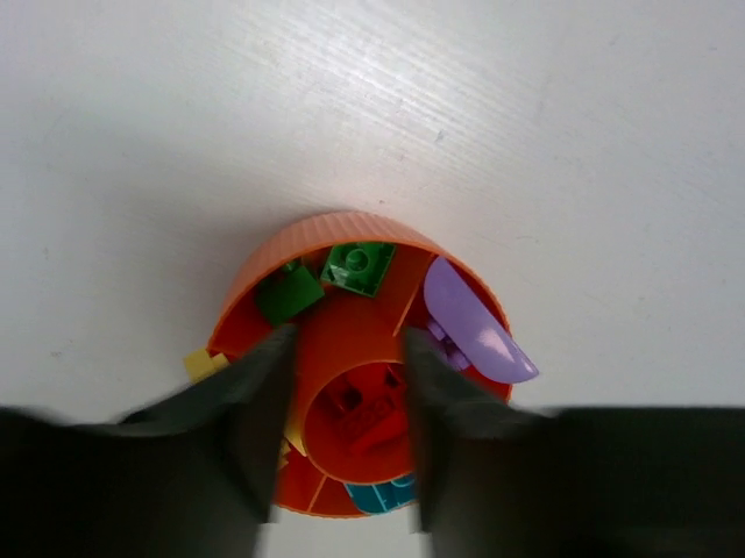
[request] Compute the lateral displacement of the teal brick at (x=375, y=498) from the center of the fingertips. Give it in m. Number only. Use signs: + is right.
[reply] 0.011
[request] How far away does the teal brick at (x=375, y=498) sit from the point where this was shot? Give it in m. Number only.
[reply] 0.227
